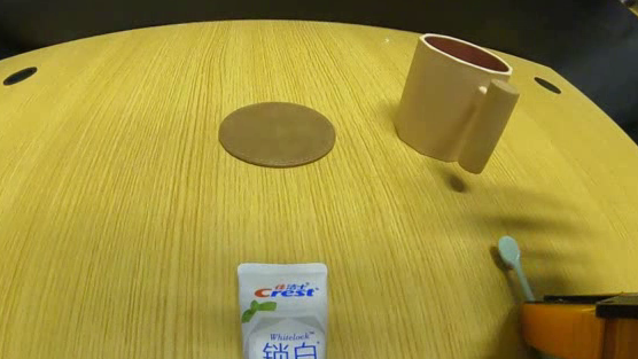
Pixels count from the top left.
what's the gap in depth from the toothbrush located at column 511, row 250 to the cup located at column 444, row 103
46 mm
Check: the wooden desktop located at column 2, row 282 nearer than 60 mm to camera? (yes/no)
no
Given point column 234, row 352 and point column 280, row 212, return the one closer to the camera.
point column 234, row 352
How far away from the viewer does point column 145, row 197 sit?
222 mm
